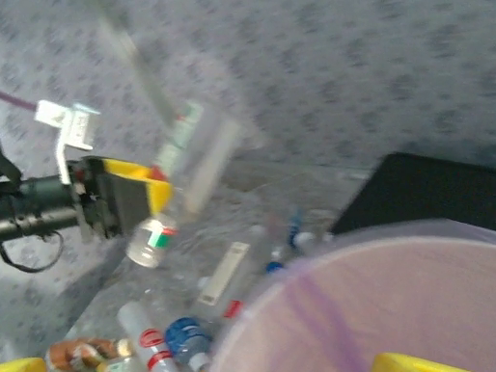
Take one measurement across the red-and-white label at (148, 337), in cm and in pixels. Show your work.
Real size ≈ 3.9 cm
Opposite edges: (139, 341), (161, 334)
Size in the image = √((161 - 139)² + (341 - 334)²) = 23 px
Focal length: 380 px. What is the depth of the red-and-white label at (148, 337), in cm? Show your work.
Distance = focal length × real size / size in the image = 380 × 3.9 / 23 = 64.4 cm
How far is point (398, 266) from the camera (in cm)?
27.1
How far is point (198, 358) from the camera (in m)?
0.578
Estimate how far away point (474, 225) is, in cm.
48.5
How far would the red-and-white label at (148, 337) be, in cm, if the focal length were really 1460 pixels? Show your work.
Distance = focal length × real size / size in the image = 1460 × 3.9 / 23 = 247.6 cm
